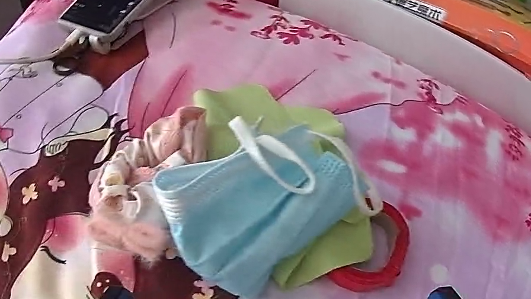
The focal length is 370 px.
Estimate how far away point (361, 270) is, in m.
0.195
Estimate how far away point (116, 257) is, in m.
0.191
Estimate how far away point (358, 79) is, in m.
0.293
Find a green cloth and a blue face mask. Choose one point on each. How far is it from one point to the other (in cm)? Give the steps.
Green cloth: at (346, 242), depth ~ 19.8 cm
Blue face mask: at (238, 212), depth ~ 16.5 cm
Offset across the image ~ 5.9 cm
Depth offset = 19.8 - 16.5 = 3.3 cm
Distance = sqrt(offset across the image**2 + depth offset**2) = sqrt(5.9**2 + 3.3**2) = 6.8 cm
